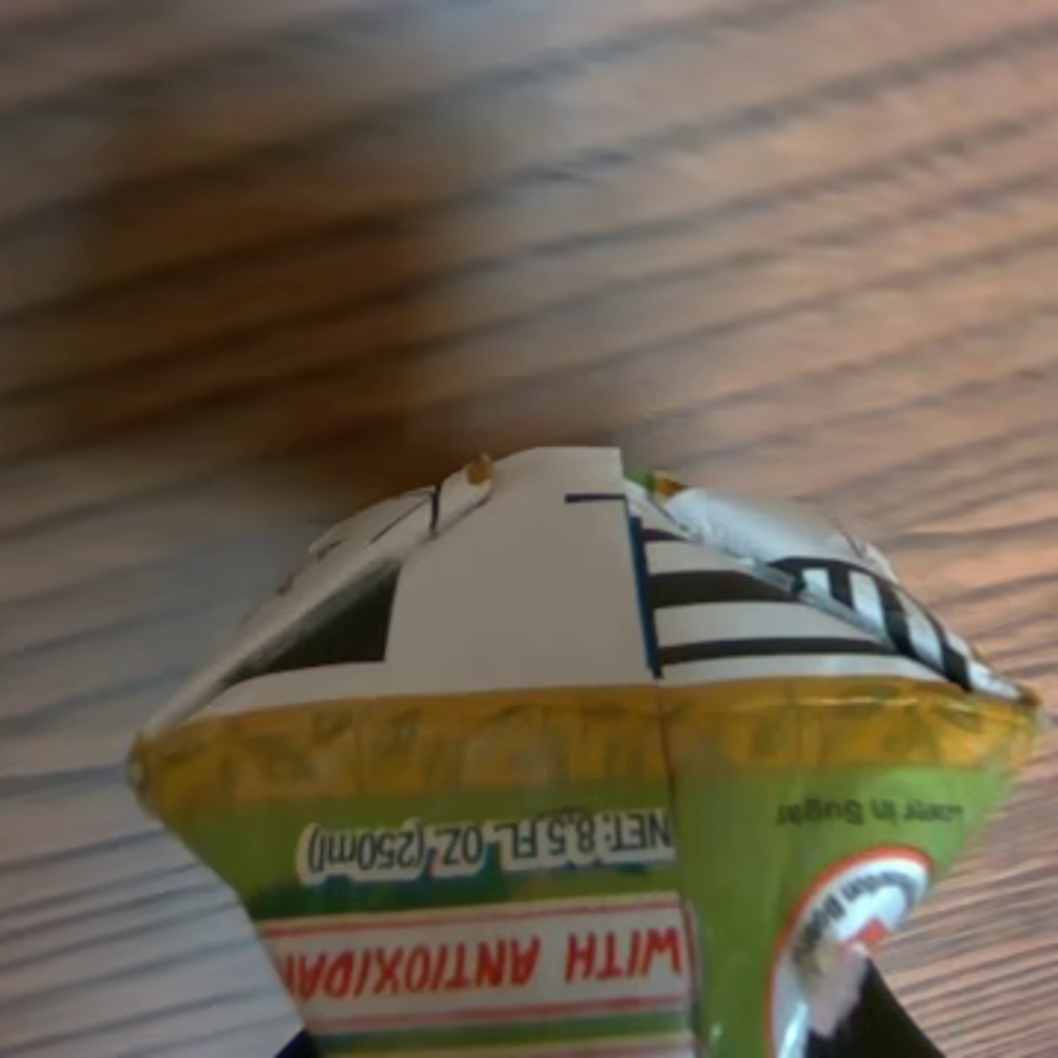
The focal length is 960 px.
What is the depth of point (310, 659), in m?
0.07
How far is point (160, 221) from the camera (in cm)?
9.6
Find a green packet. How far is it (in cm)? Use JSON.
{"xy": [592, 753], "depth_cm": 6.1}
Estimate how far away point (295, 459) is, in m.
0.11
